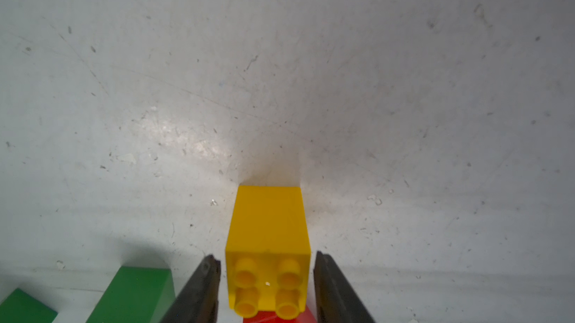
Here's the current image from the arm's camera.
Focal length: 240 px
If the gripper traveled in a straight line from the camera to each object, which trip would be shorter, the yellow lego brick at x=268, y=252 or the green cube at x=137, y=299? the yellow lego brick
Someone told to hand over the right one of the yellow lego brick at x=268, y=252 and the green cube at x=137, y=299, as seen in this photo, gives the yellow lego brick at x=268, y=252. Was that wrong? no
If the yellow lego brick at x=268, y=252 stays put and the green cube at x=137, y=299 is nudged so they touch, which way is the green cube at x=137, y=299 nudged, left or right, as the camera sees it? right
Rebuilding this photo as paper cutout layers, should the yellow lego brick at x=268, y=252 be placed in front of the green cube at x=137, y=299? yes
